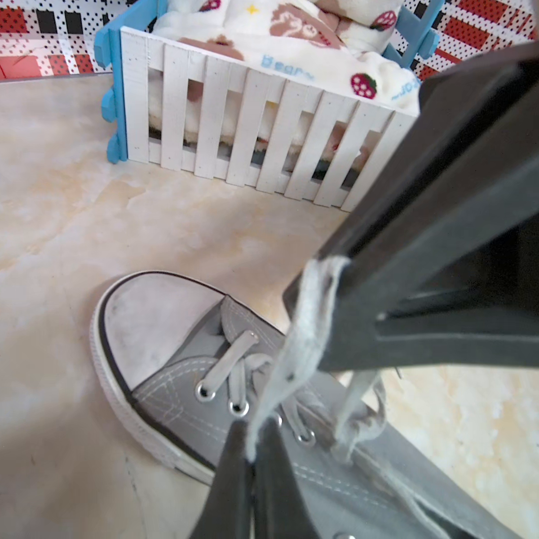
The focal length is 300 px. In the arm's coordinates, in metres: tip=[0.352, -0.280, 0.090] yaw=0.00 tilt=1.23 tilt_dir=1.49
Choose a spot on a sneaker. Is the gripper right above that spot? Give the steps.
Sneaker: at (184, 349)
Where the gripper would land: (215, 487)
Gap right in the image ≈ -0.025 m
Gap up in the image ≈ 0.045 m
Image right, in the arm's axes = (cos(yaw), sin(yaw)) = (cos(0.00), sin(0.00)) = (1.000, 0.000)
Image up, in the arm's axes = (-sin(yaw), cos(yaw)) = (0.000, 1.000)
Move = gap right × image right + gap up × image up = -0.025 × (1.000, 0.000) + 0.045 × (0.000, 1.000) = (-0.025, 0.045) m
Target = tip + move = (0.352, -0.280) + (-0.025, 0.045) = (0.327, -0.235) m
Length of the move = √((-0.025)² + 0.045²) = 0.051 m
Lined up (within 0.02 m)? 0.051 ≥ 0.02, so no
